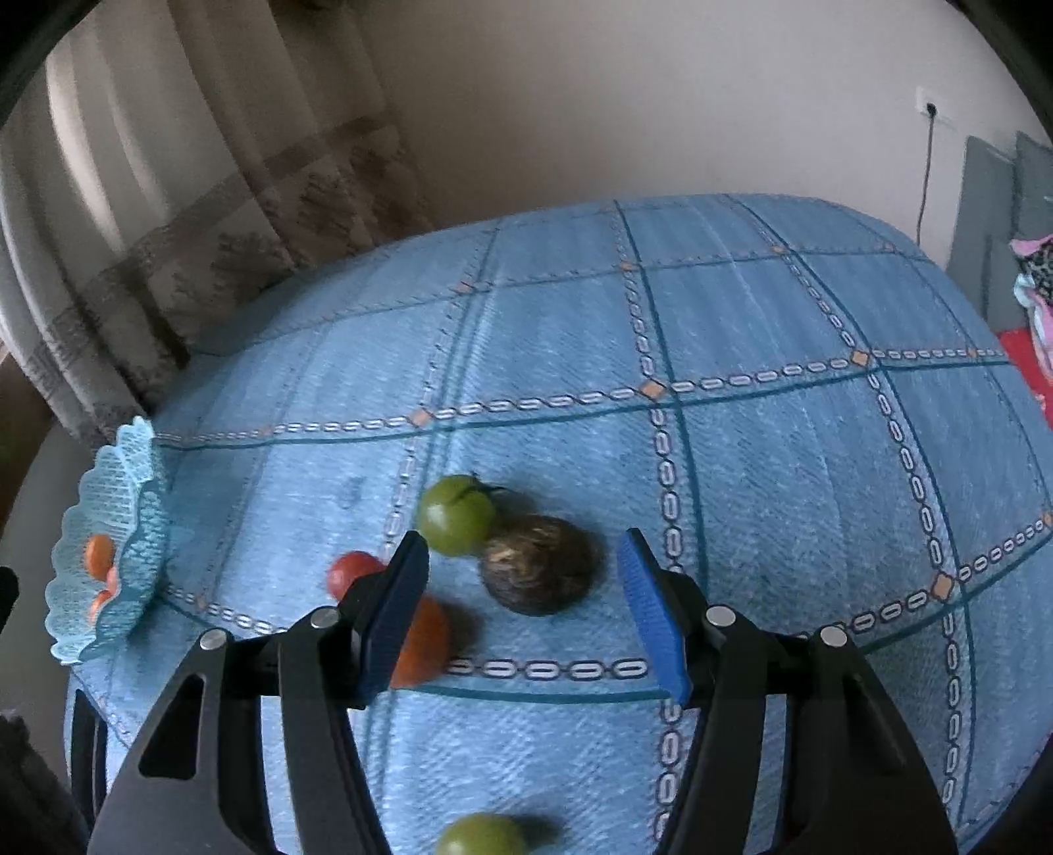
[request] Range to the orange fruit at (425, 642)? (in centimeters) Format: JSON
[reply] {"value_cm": 12.4}
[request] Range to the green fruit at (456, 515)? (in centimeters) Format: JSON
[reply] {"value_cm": 15.0}
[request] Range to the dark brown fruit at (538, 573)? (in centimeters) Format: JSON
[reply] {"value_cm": 13.3}
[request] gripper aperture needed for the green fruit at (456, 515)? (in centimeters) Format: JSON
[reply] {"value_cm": 3.5}
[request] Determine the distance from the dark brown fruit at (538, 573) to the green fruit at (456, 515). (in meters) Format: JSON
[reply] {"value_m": 0.039}
